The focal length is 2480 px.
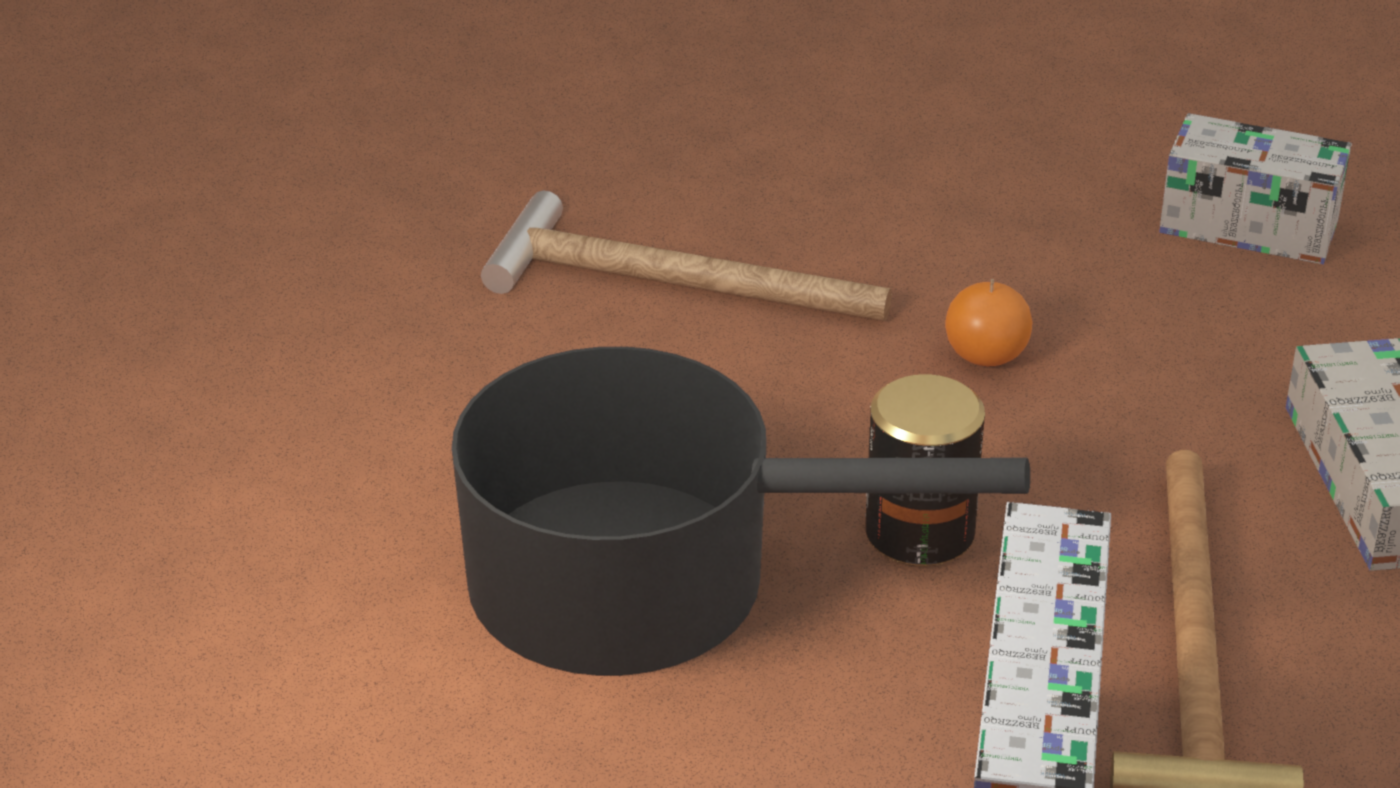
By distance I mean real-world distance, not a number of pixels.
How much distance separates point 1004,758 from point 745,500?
312mm

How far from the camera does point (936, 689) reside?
5.107 feet

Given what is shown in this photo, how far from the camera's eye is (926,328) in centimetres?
186.9

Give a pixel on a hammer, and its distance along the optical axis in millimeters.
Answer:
(1195, 661), 1539 millimeters

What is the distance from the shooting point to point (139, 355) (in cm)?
184.6

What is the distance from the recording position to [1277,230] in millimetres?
1933

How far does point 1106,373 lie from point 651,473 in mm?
357

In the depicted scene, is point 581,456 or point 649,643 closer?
point 649,643

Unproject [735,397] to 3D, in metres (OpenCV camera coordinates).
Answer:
(0.023, 0.002, 1.623)

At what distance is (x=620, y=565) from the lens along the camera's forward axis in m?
1.510

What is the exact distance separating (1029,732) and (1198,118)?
81.1 centimetres

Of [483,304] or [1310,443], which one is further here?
[483,304]

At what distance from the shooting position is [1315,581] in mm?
1637

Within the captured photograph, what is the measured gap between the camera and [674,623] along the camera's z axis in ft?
5.091

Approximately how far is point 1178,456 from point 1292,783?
0.310m

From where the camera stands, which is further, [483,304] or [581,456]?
[483,304]

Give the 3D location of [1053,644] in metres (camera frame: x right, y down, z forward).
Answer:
(0.193, 0.137, 1.355)

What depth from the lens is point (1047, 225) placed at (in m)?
1.982

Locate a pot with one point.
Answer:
(633, 477)
